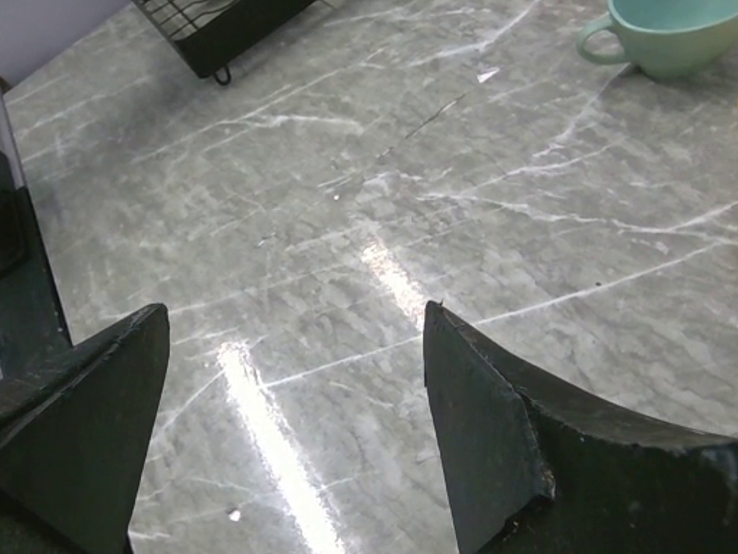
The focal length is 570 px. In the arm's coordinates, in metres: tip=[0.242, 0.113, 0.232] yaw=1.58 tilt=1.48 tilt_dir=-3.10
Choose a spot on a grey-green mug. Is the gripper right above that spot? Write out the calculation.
Grey-green mug: at (684, 5)
Spot straight below the gripper: (440, 487)
Error right in the picture ~ 0.218 m
Error up in the picture ~ 0.307 m
Picture right, in the arm's axes = (cos(yaw), sin(yaw)) = (cos(1.58), sin(1.58)) = (-0.009, 1.000)
Picture up, in the arm's axes = (-sin(yaw), cos(yaw)) = (-1.000, -0.009)
Move = error right * picture right + error up * picture up = 0.218 * (-0.009, 1.000) + 0.307 * (-1.000, -0.009) = (-0.309, 0.215) m
Goal = tip + move = (0.242, 0.113) + (-0.309, 0.215) = (-0.067, 0.328) m
Length of the move = sqrt((-0.309)**2 + 0.215**2) = 0.376 m
Lined up (within 0.02 m)? 0.376 >= 0.02, so no
